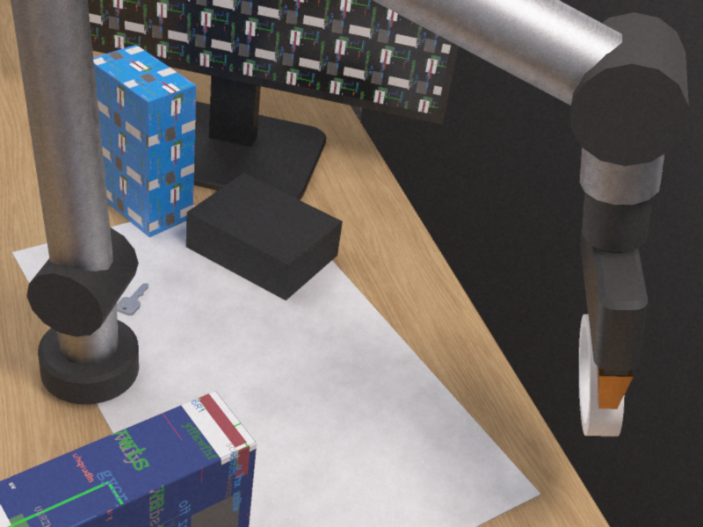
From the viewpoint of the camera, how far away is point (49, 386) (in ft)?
2.855

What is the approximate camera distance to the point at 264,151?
120.5cm

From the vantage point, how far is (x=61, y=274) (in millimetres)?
788

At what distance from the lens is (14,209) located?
1078 mm

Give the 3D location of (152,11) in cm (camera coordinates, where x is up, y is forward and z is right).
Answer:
(28.5, 111.1, -22.5)

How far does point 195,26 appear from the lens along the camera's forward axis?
1111mm

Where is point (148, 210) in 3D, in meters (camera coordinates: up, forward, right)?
(0.056, 1.041, -0.215)

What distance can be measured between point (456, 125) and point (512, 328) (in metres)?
0.376

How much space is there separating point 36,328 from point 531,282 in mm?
838

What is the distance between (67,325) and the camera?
821mm

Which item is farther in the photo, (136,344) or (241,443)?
(136,344)

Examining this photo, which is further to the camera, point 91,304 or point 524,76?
point 91,304

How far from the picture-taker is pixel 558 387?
1.502 meters

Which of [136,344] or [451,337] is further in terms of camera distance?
[451,337]

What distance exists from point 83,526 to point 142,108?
1.573 ft

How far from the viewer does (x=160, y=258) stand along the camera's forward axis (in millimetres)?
1042

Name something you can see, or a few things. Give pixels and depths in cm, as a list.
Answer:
- box [146,138]: 98.7 cm

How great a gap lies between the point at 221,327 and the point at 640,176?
488 mm
